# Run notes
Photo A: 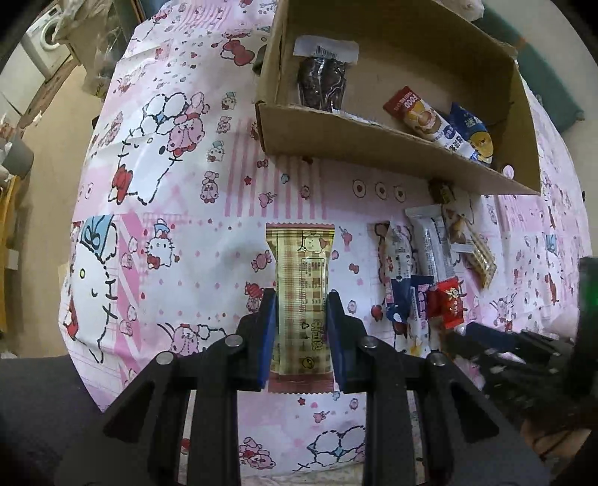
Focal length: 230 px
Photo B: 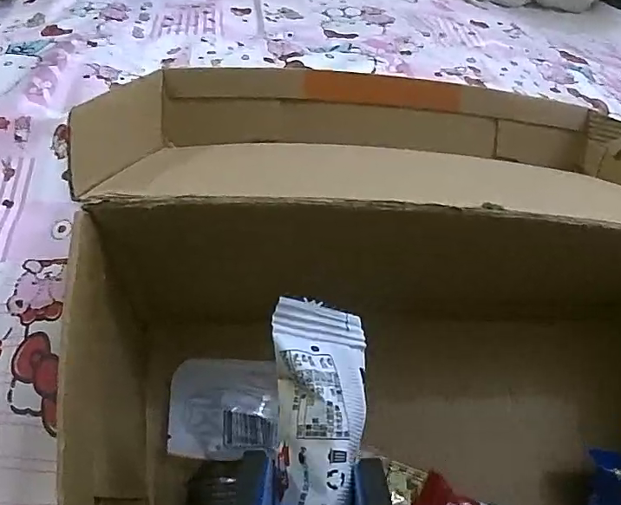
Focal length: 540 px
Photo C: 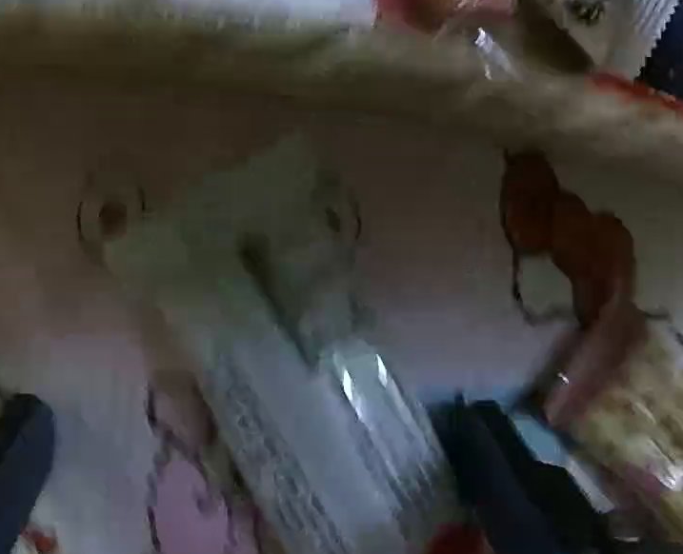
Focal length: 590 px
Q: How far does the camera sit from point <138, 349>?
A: 10.9 cm
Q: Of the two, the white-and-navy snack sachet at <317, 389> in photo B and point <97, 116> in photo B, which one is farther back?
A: Point <97, 116> in photo B
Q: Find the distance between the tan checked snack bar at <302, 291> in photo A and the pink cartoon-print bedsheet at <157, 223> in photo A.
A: 12.9 cm
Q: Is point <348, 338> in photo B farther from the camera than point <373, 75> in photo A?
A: No
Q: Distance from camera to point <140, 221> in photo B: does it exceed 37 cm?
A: No
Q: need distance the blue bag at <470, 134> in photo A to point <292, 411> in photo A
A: 33.0 cm
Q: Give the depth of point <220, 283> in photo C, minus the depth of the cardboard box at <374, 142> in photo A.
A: -2.1 cm
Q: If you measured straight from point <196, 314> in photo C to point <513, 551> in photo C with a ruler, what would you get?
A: 7.3 cm
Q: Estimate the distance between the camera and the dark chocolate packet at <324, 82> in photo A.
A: 18.5 cm
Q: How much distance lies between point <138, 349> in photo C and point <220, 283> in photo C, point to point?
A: 2.1 cm
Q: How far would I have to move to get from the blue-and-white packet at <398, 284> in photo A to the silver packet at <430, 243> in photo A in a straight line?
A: 5.2 cm
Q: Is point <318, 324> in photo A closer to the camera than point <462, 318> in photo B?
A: Yes
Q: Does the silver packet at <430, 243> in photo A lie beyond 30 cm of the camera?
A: No
